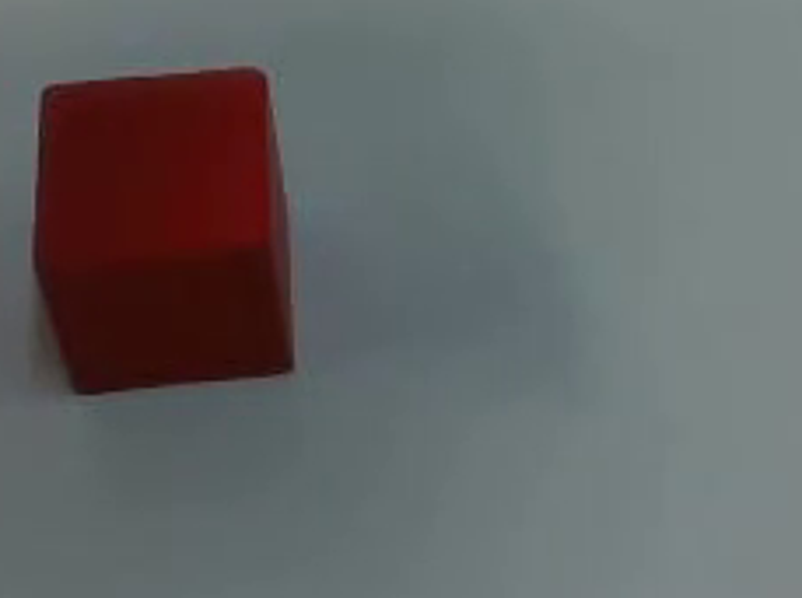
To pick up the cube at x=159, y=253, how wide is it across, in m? 0.051 m
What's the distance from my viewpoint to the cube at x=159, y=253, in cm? 43.2 cm
